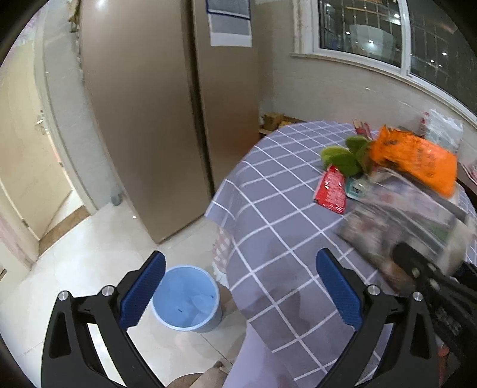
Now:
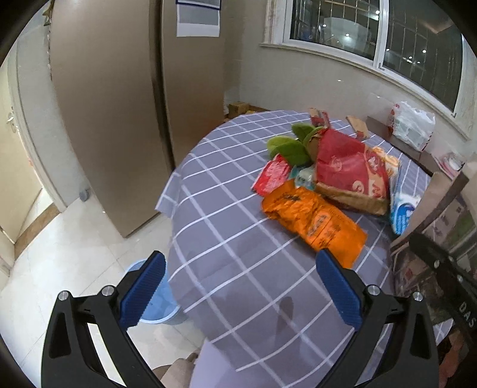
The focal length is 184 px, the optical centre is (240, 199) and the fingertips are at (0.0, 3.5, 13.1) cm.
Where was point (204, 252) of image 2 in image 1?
[272, 260]
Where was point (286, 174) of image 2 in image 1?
[342, 184]
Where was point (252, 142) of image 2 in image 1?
[303, 152]
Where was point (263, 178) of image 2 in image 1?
[323, 188]
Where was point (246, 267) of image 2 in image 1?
[314, 274]
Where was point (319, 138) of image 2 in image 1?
[370, 150]
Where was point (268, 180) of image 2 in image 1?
[328, 190]
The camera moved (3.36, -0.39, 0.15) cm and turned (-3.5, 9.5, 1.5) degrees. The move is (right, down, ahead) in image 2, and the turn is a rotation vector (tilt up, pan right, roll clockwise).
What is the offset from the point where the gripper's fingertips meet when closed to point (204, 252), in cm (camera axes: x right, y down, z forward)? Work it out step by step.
In image 1: (272, 260)
Lens distortion: too large to triangulate
Estimated depth ≈ 15.0 cm
Right of the camera ≈ -3.0 cm
Down from the camera ≈ 4.5 cm
Offset = (right, down, depth) - fingertips = (-3.0, 4.5, 15.0) - (0.0, 3.5, 13.1) = (-3.0, 1.0, 1.9) cm
Between the fingers? no
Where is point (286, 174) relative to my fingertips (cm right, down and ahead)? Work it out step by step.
In image 1: (342, 184)
Lens distortion: too large to triangulate
Estimated depth ≈ 20.9 cm
Right of the camera ≈ 5.4 cm
Down from the camera ≈ -2.9 cm
Offset = (right, down, depth) - fingertips = (5.4, -2.9, 20.9) - (0.0, 3.5, 13.1) = (5.4, -6.4, 7.8) cm
Between the fingers? no
